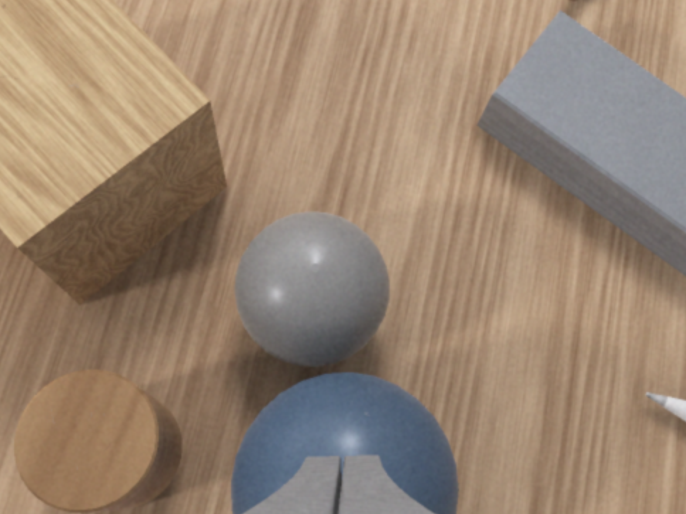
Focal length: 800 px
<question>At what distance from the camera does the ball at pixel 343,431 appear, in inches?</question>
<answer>That's 7.0in.</answer>
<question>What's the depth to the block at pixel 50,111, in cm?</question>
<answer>Its depth is about 19.3cm.</answer>
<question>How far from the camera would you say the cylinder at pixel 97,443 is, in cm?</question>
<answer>Maybe 18.4cm.</answer>
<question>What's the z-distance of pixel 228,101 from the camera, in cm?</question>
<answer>26.0cm, roughly.</answer>
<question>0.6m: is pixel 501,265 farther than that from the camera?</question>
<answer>Nope</answer>
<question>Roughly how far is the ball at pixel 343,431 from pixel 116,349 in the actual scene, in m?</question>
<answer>Somewhere around 0.087m.</answer>
